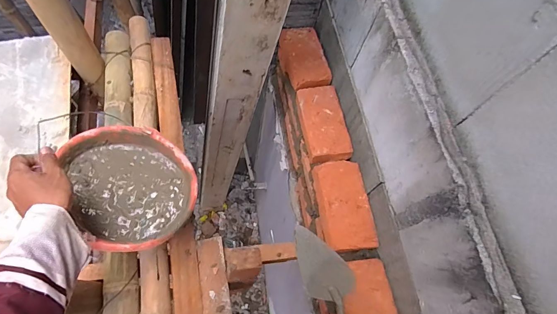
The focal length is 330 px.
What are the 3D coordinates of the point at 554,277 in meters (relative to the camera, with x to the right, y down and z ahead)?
(0.304, 0.134, 0.391)

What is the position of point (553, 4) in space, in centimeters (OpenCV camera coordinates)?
(28.6, -16.0, 36.5)

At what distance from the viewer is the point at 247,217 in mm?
2297

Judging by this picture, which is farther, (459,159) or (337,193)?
(337,193)

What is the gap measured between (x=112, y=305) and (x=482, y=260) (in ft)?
2.08

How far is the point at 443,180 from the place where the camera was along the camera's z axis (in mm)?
521

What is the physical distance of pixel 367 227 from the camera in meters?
0.74

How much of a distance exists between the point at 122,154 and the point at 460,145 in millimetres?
596

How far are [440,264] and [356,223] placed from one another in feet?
0.71

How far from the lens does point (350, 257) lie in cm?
75.8

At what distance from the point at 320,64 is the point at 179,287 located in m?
0.69

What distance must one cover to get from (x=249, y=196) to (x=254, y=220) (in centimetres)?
17.2

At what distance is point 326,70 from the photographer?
0.94m

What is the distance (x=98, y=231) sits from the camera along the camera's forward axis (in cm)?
55.5

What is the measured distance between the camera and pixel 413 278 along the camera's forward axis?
63.0cm

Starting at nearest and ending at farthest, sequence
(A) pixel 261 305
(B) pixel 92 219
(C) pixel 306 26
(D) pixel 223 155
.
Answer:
(B) pixel 92 219
(C) pixel 306 26
(D) pixel 223 155
(A) pixel 261 305

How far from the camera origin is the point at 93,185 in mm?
586

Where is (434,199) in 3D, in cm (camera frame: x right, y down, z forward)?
(24.9, 6.9, 55.1)

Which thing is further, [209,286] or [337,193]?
[337,193]

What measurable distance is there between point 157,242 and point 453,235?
1.526 feet

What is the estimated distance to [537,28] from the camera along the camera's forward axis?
1.251ft

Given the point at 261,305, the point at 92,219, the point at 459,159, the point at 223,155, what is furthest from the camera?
the point at 261,305

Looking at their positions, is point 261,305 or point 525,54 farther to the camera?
point 261,305
